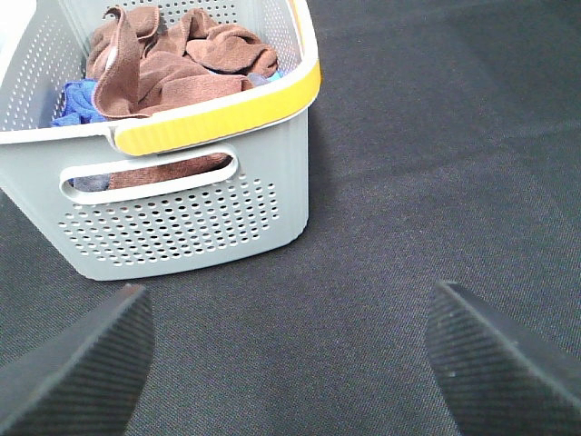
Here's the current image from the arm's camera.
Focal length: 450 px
### how far sideways is the blue cloth located at <77, 101> from the tool tip
Round it.
Left by 0.22 m

### Determine which is closer to the fingertips between the brown towel located at <159, 76> and the grey basket located at <192, 219>.
The grey basket

### Does the TCP fall short of the blue cloth located at <77, 101> after 0.83 m along its heading?
Nope

